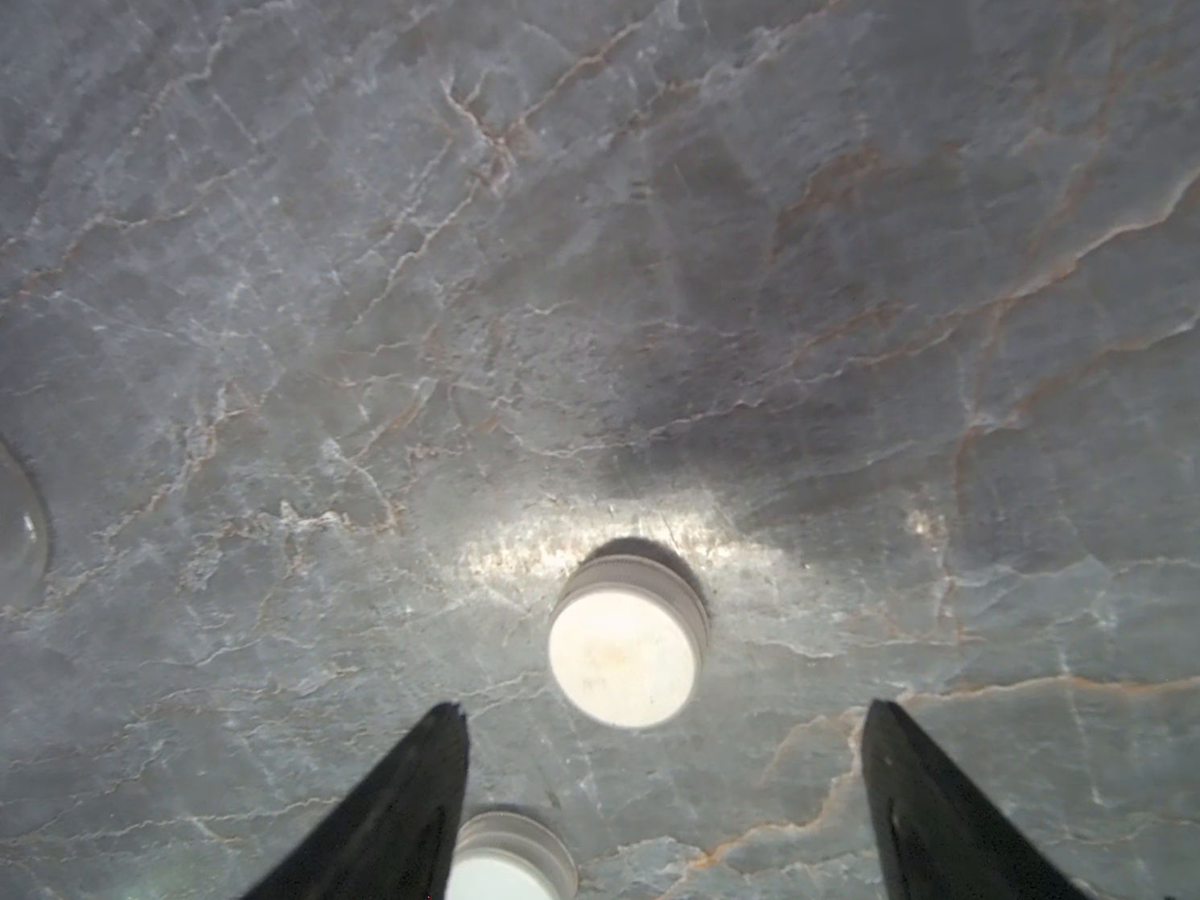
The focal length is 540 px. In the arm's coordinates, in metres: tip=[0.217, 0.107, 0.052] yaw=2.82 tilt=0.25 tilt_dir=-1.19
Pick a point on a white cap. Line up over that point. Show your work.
White cap: at (627, 625)
Where the gripper would land: (687, 624)
Gap right in the picture: about -0.014 m
Gap up in the picture: about -0.002 m
Picture right, in the arm's axes = (cos(yaw), sin(yaw)) = (cos(2.82), sin(2.82)) = (-0.949, 0.316)
Picture up, in the arm's axes = (-sin(yaw), cos(yaw)) = (-0.316, -0.949)
Move = gap right * picture right + gap up * picture up = -0.014 * (-0.949, 0.316) + (-0.002) * (-0.316, -0.949) = (0.014, -0.003) m
Goal = tip + move = (0.217, 0.107) + (0.014, -0.003) = (0.231, 0.104) m
Distance to move = sqrt(0.014^2 + (-0.003)^2) = 0.014 m
Already lined up (within 0.02 m)? 0.014 < 0.02, so yes
